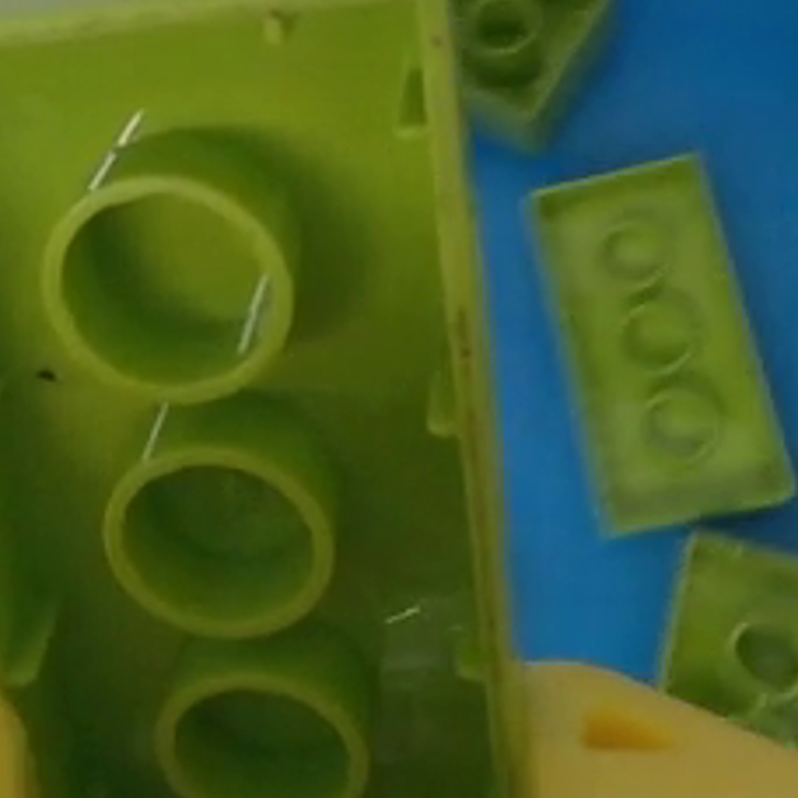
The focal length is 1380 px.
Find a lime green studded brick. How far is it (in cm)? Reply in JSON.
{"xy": [673, 400], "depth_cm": 23.8}
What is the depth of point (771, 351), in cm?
25.0
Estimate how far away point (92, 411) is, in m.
0.082
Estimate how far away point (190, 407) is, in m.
0.079
